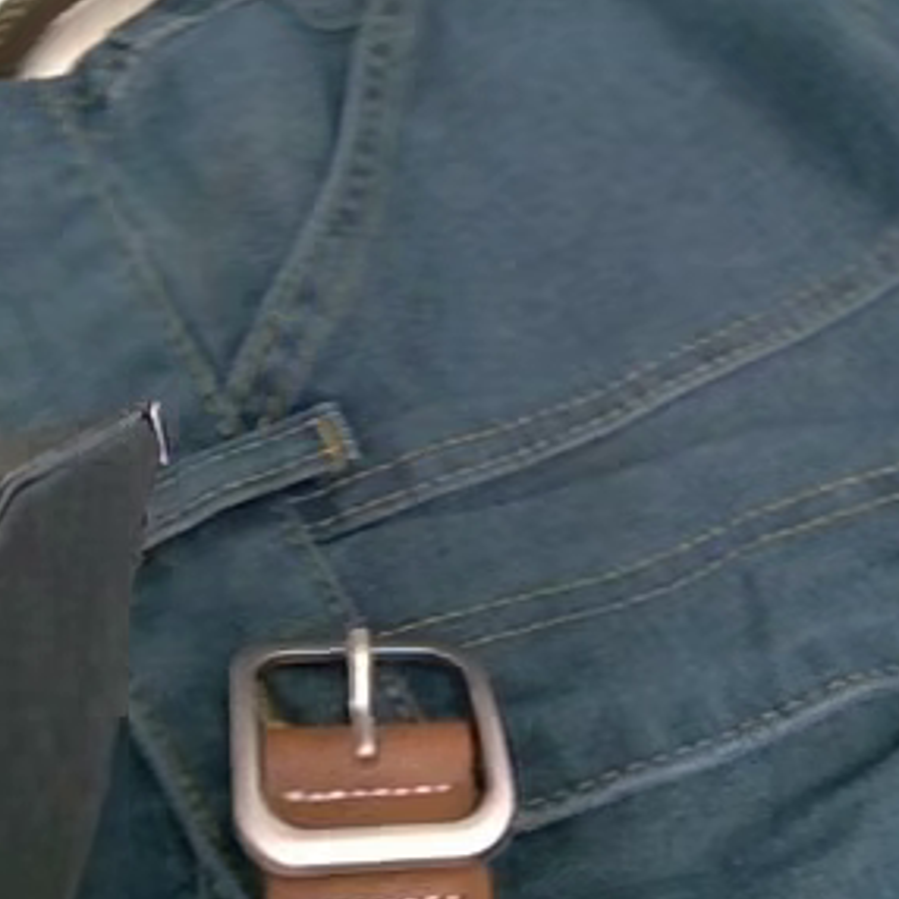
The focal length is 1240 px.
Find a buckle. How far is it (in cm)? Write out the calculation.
Pixel: (284, 847)
Edge pixels: (233, 757), (503, 741)
Span in the image = √((503 - 233)² + (757 - 741)²) = 270 px
True span ≈ 3.5 cm
Distance from the camera = focal length · true span / span in the image = 1240 · 3.5 / 270 = 16.1 cm
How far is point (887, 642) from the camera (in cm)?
19.4
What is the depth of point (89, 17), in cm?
26.3
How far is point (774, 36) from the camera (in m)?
0.25
